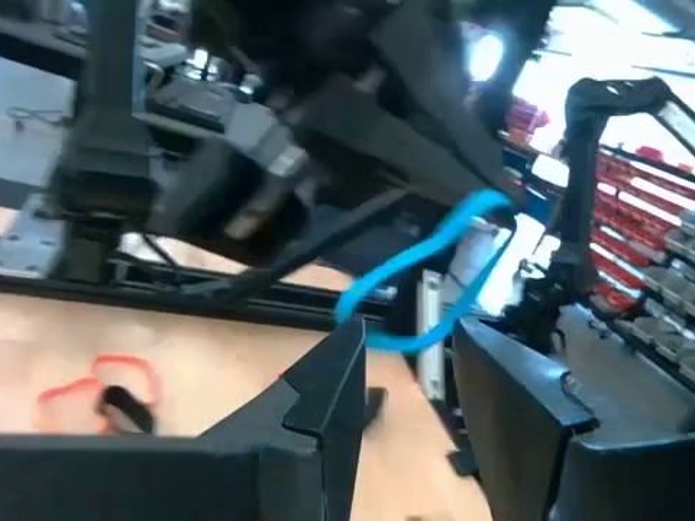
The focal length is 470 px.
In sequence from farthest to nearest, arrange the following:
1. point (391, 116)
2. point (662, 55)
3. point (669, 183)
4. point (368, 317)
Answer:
point (662, 55) → point (669, 183) → point (368, 317) → point (391, 116)

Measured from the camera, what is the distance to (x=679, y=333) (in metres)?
2.644

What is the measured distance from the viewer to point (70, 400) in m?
0.362

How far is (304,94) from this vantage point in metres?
0.176

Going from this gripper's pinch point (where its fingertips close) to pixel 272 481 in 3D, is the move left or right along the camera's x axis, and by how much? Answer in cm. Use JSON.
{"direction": "left", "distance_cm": 2.1}

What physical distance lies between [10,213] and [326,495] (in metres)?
0.633

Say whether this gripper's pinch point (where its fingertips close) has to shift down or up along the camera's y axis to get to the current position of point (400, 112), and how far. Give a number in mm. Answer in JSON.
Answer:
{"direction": "up", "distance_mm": 75}

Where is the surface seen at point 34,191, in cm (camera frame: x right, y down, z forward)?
(-155.7, -34.2, 238.2)

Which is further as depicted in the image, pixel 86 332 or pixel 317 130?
pixel 86 332

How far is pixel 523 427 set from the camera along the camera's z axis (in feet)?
0.228

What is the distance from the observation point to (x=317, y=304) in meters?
0.588

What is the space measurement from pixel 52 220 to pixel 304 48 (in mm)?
478

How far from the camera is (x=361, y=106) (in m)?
0.162

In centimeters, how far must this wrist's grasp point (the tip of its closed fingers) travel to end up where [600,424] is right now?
5.3

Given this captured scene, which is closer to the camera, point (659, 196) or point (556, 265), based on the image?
point (556, 265)

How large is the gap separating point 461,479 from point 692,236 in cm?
314.4

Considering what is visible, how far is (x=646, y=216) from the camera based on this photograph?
123.17 inches

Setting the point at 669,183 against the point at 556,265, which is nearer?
the point at 556,265

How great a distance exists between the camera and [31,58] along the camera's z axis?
0.881m

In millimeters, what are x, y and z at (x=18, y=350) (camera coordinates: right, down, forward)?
(-268, 74, 389)

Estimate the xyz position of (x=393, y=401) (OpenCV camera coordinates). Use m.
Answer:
(0.048, 0.149, 0.492)

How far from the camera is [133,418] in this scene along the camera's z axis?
351 mm

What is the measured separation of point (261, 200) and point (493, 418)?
0.137m

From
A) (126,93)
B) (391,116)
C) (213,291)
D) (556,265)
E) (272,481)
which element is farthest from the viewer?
(556,265)

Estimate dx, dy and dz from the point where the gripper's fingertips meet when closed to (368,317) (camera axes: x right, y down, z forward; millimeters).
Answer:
(13, 54, 498)

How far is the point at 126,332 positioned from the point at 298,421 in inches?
17.45

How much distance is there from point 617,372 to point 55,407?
289.4cm
